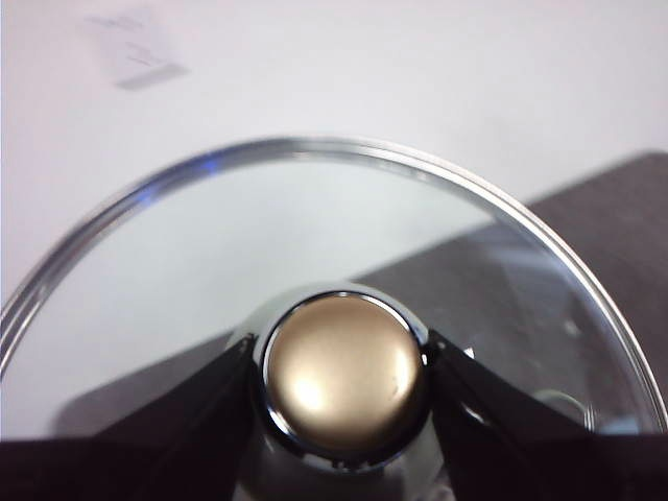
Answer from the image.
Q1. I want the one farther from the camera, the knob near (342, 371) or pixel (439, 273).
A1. Pixel (439, 273).

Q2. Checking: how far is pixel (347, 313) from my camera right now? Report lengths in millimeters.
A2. Somewhere near 121 mm.

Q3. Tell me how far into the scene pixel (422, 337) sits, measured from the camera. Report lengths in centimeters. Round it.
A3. Somewhere near 12 cm.

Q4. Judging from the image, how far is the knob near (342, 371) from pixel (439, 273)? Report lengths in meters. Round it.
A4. Roughly 0.71 m.

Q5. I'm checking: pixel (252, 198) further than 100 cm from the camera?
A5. no

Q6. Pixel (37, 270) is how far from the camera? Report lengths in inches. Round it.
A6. Estimated at 9 in.

